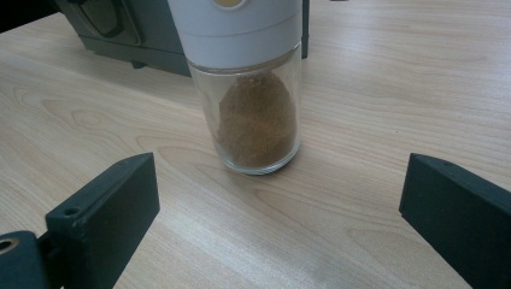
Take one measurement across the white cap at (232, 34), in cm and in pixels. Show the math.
Actual span ≈ 5.1 cm
Edge pixels: (178, 34), (300, 34)
Span in the image = 300 - 178 = 122 px
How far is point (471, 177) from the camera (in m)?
0.070
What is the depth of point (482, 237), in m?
0.063
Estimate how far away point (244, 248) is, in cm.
13.3
